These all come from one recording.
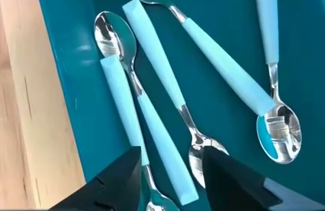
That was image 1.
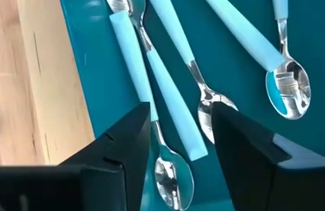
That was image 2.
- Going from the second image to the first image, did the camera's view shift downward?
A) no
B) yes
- A)
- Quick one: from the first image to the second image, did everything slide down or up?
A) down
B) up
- B)
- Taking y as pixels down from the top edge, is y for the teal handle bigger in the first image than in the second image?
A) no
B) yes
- B)
